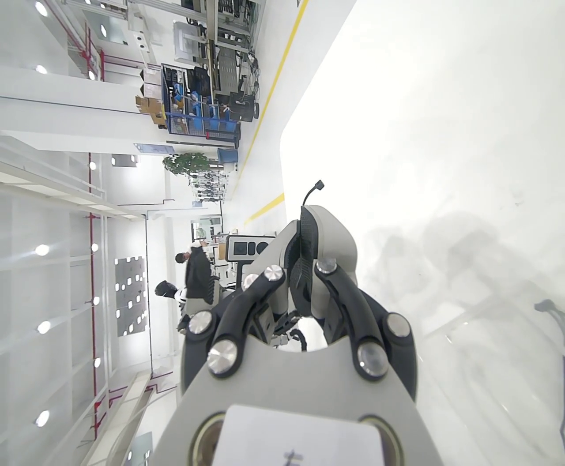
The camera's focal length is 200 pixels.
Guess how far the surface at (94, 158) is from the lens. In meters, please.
The surface at (94, 158) sits about 5.434 meters away.
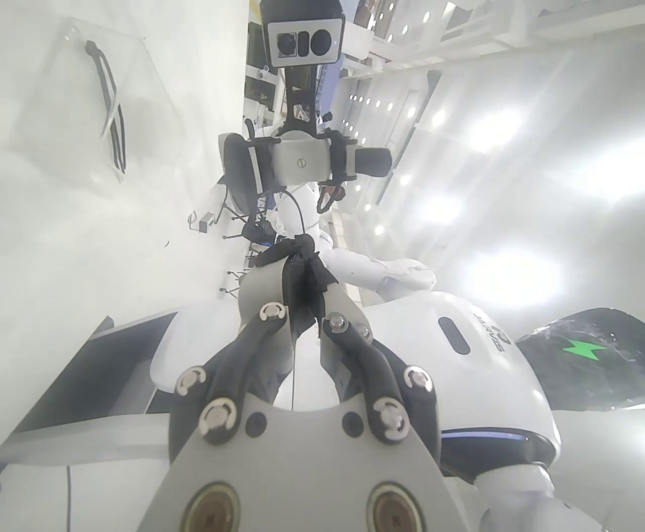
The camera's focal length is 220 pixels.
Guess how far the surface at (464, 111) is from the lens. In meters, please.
The surface at (464, 111) sits about 4.612 meters away.
